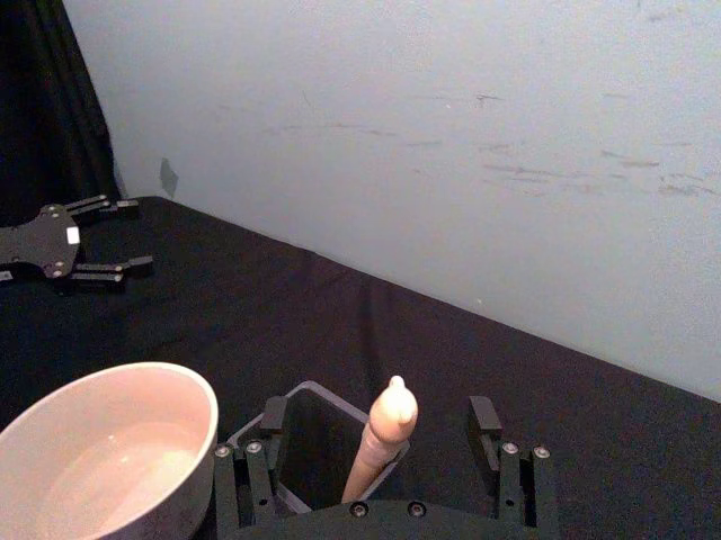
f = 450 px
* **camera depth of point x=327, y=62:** 47.4 cm.
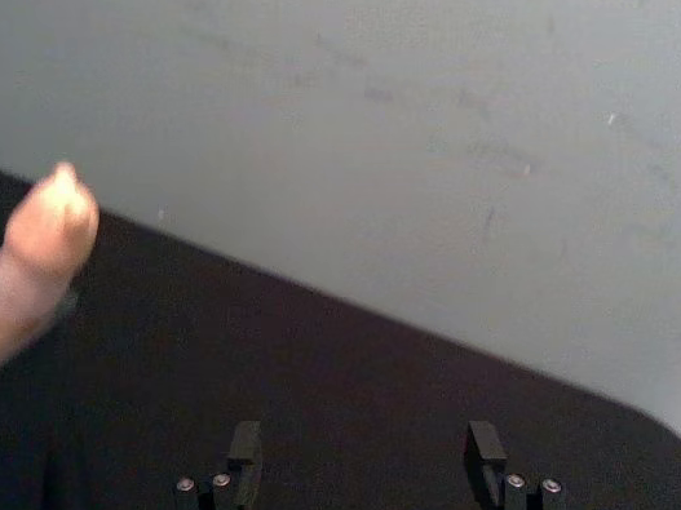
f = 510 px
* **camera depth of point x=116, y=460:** 22.9 cm.
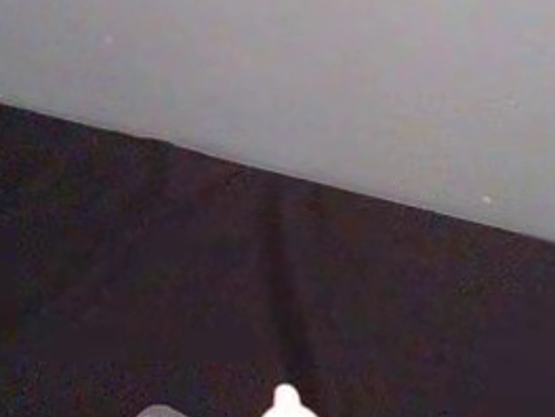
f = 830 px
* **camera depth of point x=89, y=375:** 41.0 cm.
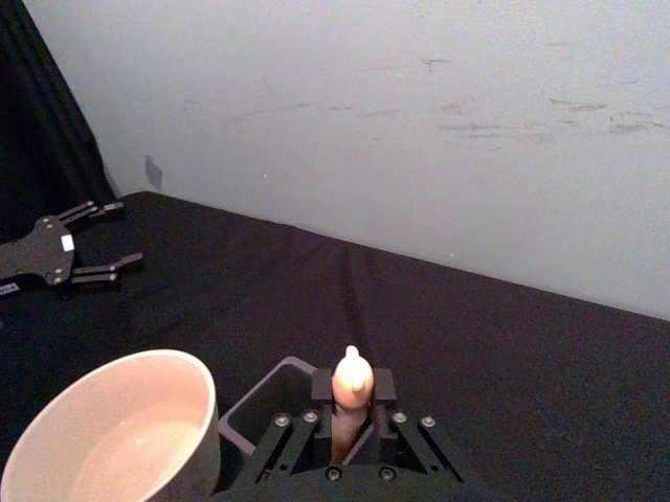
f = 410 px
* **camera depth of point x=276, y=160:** 56.7 cm.
